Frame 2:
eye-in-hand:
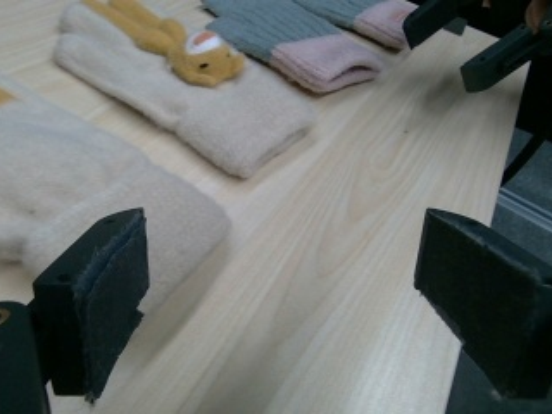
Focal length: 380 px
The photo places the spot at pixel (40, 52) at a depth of 239 millimeters.
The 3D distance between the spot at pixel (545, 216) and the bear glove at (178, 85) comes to 1345 millimeters.
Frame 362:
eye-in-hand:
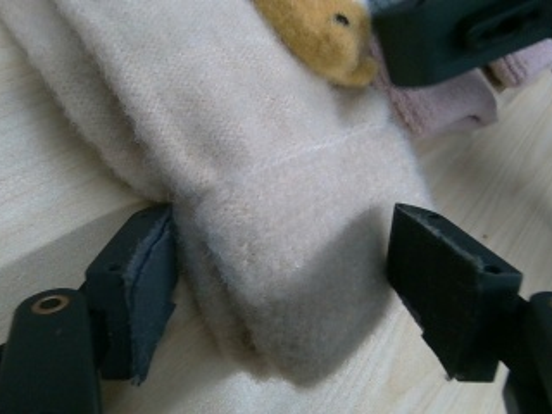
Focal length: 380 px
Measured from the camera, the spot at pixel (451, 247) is 77 millimeters away.
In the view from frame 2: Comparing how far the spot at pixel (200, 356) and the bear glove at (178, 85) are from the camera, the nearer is the spot at pixel (200, 356).
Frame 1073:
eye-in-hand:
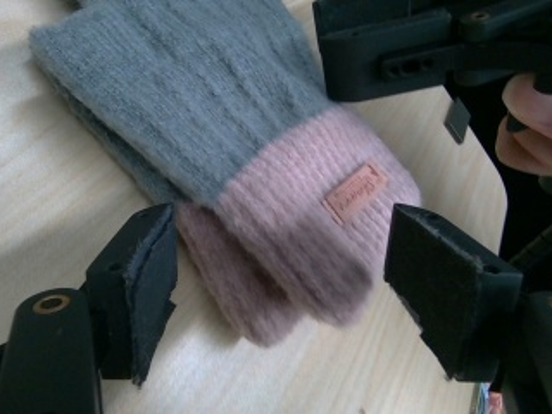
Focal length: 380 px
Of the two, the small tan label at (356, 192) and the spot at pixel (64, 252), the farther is the small tan label at (356, 192).
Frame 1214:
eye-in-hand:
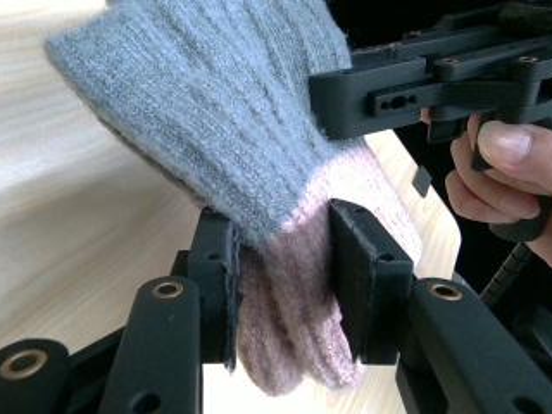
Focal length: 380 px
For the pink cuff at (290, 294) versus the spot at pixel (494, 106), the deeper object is the spot at pixel (494, 106).
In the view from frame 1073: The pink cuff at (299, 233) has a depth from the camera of 119 millimeters.
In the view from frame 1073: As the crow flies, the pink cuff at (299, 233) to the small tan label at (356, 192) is 30 millimeters.
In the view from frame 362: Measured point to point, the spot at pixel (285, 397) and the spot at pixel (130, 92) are 97 millimeters apart.
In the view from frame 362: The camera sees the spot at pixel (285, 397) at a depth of 113 millimeters.
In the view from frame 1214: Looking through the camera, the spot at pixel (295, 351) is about 96 millimeters away.
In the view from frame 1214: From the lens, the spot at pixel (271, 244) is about 91 millimeters away.
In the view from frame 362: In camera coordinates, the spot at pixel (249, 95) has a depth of 101 millimeters.
